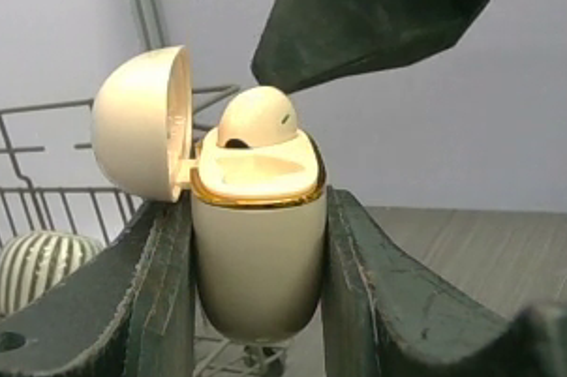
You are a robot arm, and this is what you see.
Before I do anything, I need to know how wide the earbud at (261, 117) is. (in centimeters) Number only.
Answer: 1.3
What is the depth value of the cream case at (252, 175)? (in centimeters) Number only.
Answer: 11.7
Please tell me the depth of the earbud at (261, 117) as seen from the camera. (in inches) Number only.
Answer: 5.0
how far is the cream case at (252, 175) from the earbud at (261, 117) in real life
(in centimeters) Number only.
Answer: 1.4
